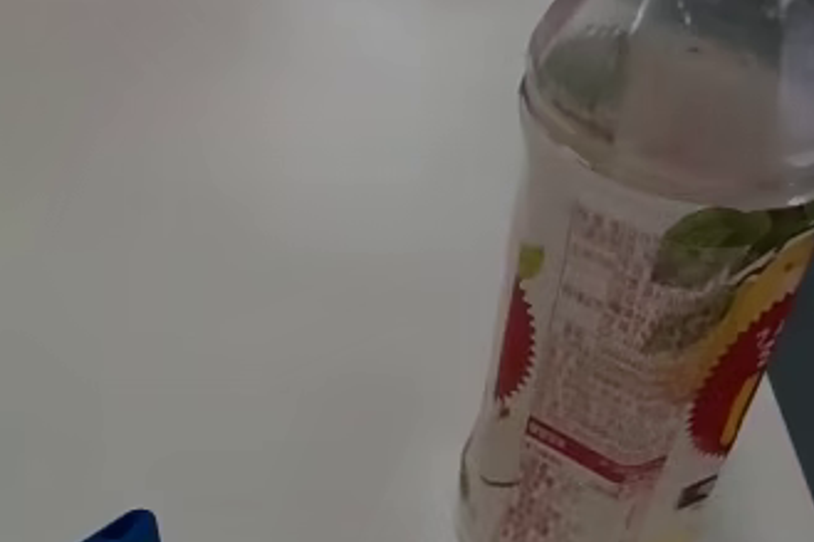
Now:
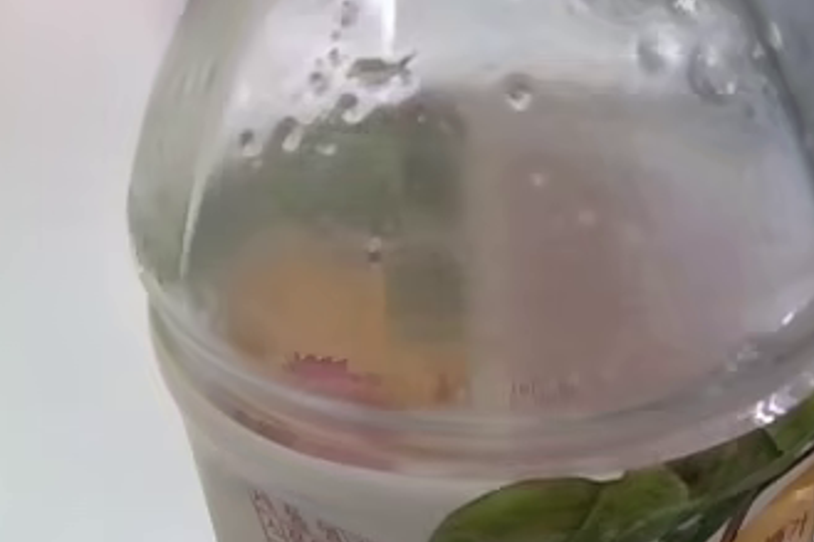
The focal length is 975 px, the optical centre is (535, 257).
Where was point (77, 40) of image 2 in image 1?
out of view
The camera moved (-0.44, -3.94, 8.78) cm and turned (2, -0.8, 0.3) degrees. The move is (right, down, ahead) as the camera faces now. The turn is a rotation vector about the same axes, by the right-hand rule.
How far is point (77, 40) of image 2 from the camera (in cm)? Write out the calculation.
Match in image 1: out of view, so can't triangulate
Depth by eye ≈ 44.0 cm
